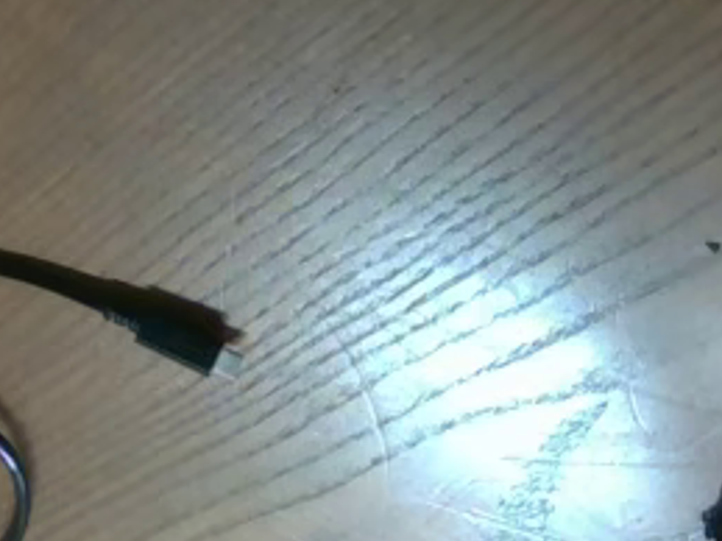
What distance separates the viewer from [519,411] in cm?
23.3

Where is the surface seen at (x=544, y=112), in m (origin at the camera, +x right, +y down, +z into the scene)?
(0.039, -0.034, 0.201)

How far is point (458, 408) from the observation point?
234mm

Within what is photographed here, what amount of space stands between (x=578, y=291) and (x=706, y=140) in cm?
4.3

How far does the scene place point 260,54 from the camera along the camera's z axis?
19.7cm

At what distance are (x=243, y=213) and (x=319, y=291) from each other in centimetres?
2.7

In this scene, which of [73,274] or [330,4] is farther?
[73,274]

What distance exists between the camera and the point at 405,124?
20.3cm

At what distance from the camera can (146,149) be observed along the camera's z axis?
20.8 centimetres

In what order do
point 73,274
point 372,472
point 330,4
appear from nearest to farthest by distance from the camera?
point 330,4 → point 73,274 → point 372,472

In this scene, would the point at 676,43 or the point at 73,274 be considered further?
the point at 73,274

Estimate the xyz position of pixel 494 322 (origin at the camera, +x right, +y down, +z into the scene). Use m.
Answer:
(0.031, 0.012, 0.223)

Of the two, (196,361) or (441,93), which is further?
(196,361)

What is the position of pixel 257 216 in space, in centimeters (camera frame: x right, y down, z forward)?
(-2.5, -1.3, 21.4)

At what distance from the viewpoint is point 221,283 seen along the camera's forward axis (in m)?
0.22

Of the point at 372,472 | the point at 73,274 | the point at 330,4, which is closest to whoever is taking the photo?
the point at 330,4

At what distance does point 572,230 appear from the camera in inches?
8.35

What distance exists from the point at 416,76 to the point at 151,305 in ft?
0.28

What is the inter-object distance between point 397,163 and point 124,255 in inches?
2.80

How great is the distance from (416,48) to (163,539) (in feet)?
0.51

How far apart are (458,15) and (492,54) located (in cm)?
1.1

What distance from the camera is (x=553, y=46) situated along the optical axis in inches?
7.66

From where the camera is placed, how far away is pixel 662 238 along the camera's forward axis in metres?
0.21
